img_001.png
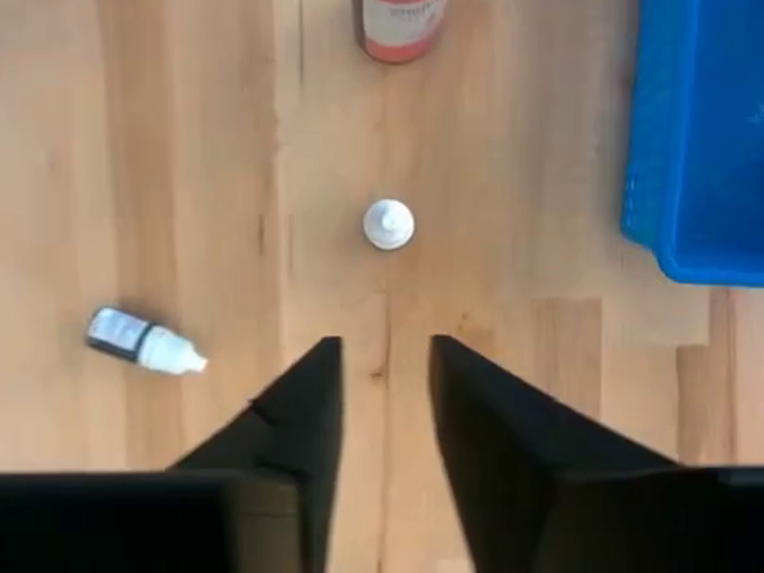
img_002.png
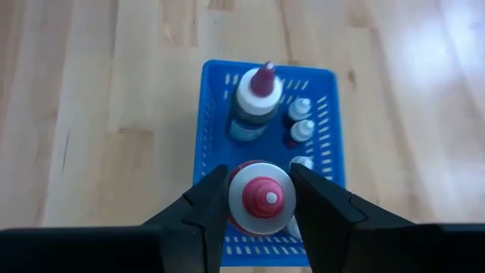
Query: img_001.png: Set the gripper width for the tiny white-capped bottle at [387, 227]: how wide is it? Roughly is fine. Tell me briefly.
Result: About 21 mm.
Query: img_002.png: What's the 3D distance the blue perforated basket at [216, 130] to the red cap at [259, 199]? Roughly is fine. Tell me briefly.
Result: Just about 156 mm.
